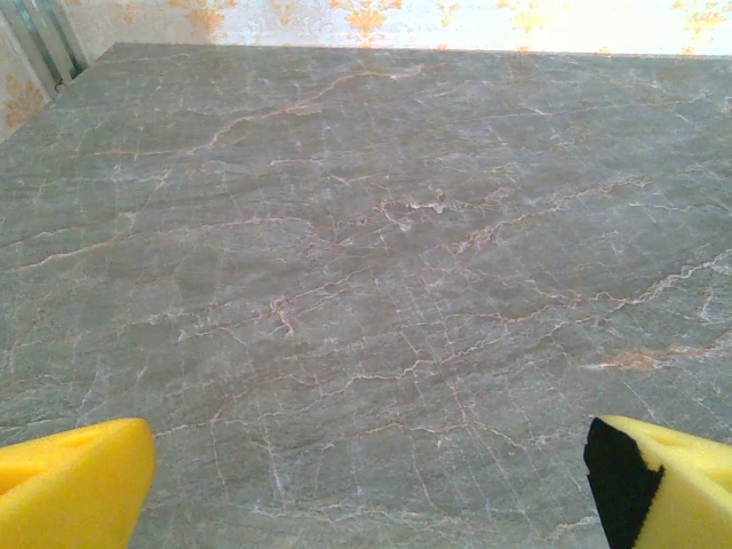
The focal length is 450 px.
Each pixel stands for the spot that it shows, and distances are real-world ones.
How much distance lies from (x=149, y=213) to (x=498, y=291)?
0.642ft

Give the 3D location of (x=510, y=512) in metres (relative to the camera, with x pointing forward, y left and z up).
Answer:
(0.151, -0.051, -0.080)

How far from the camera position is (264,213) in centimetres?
25.5

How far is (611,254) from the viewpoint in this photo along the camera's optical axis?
0.230 meters

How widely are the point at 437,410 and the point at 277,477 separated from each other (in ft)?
0.213

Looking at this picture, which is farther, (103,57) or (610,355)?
(103,57)

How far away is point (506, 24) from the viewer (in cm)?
38.7

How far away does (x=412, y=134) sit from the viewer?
307 millimetres

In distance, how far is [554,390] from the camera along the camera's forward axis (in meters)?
0.180

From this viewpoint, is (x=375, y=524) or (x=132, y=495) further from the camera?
(x=375, y=524)

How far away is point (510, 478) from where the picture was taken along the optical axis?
0.158m

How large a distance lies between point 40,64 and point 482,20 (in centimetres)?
39.8

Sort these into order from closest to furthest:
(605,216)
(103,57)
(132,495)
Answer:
(132,495)
(605,216)
(103,57)

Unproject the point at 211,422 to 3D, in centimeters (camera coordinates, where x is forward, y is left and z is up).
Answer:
(17.3, 5.8, -5.7)

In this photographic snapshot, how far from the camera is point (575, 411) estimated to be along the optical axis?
0.572 feet

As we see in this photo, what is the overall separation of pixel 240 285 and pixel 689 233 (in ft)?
0.780

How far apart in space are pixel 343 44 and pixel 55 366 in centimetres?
35.0

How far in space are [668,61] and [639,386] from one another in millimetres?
337

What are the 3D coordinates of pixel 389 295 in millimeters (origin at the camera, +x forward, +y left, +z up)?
(214, -14, -10)

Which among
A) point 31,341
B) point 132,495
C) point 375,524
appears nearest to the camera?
point 132,495

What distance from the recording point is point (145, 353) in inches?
7.65

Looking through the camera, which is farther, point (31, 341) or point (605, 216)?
point (605, 216)

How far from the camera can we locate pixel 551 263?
0.742 ft
